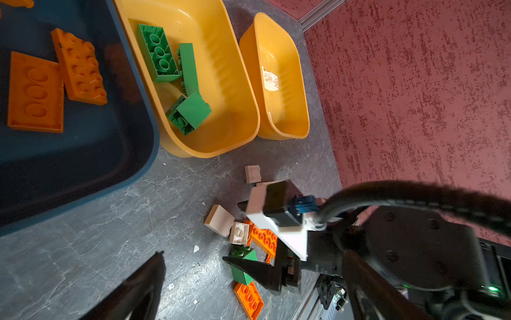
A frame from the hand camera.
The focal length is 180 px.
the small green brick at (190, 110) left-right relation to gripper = left
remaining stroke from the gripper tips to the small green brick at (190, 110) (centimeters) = 16
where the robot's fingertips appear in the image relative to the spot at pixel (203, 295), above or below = above
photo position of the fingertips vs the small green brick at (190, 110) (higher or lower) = lower
